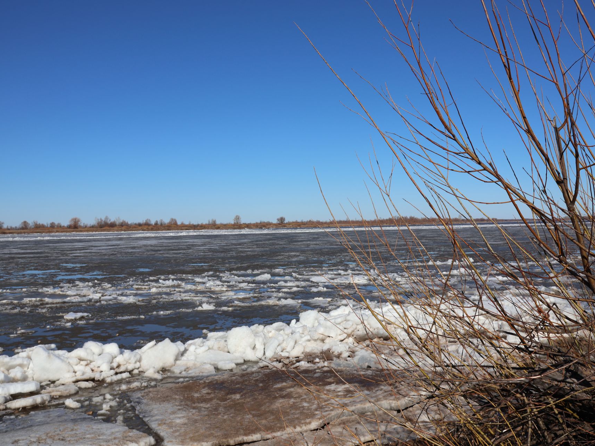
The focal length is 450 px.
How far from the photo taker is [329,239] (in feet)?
89.7

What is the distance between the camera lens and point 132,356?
4397 millimetres

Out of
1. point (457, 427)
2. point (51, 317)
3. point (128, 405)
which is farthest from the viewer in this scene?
point (51, 317)

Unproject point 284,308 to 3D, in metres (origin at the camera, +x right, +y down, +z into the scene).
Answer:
(-0.22, 1.44, 7.53)

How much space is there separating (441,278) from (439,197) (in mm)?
554

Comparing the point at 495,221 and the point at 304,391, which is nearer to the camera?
the point at 495,221

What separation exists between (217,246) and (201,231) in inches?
1118

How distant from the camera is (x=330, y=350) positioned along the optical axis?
185 inches

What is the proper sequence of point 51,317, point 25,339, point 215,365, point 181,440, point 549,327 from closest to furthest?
point 549,327, point 181,440, point 215,365, point 25,339, point 51,317

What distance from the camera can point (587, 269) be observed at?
4.51 feet

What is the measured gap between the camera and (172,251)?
66.3ft

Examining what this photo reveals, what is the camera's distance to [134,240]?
30865 mm

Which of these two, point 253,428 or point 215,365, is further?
point 215,365

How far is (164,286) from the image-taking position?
32.9 ft

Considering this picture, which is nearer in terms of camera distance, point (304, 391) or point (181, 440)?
point (181, 440)

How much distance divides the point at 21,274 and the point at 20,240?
2540 centimetres

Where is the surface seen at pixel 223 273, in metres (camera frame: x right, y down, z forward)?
(-2.05, 1.39, 12.50)

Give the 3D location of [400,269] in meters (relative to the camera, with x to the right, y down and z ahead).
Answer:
(2.89, 1.30, 12.53)

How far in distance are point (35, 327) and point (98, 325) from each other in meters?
0.85

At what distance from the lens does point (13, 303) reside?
839 cm

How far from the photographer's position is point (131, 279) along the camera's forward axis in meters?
11.4

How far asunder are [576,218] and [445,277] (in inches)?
27.5

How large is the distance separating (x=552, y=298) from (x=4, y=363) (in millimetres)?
7126
